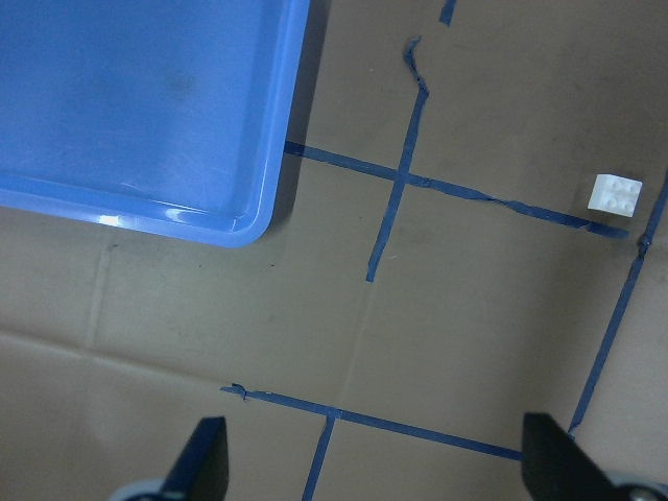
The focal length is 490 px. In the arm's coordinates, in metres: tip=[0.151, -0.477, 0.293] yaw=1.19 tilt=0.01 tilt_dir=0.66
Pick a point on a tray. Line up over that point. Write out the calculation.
Tray: at (136, 104)
Where the gripper would land: (346, 275)
Gap right in the picture ≈ -0.183 m
Gap up in the picture ≈ 0.158 m
Picture right, in the arm's axes = (cos(yaw), sin(yaw)) = (cos(1.19), sin(1.19)) = (0.372, 0.928)
Picture up, in the arm's axes = (-sin(yaw), cos(yaw)) = (-0.928, 0.372)
Move = gap right × picture right + gap up × picture up = -0.183 × (0.372, 0.928) + 0.158 × (-0.928, 0.372) = (-0.215, -0.111) m
Goal = tip + move = (0.151, -0.477) + (-0.215, -0.111) = (-0.064, -0.588) m
Length of the move = √((-0.215)² + (-0.111)²) = 0.242 m
Lined up before the move (within 0.02 m)? 0.242 ≥ 0.02, so no
